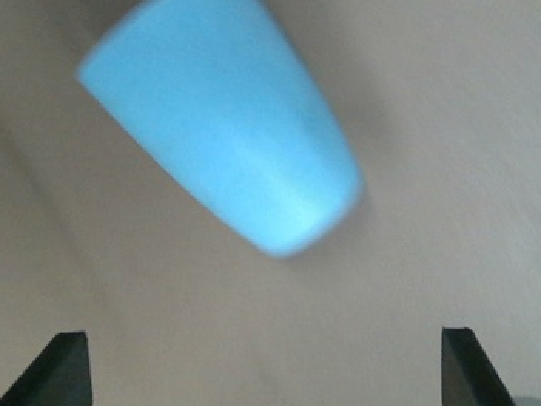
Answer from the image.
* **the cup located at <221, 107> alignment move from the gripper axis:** left 0.018 meters; up 0.059 meters
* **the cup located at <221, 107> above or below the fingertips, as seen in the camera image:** above
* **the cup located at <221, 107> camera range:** 0.210 meters
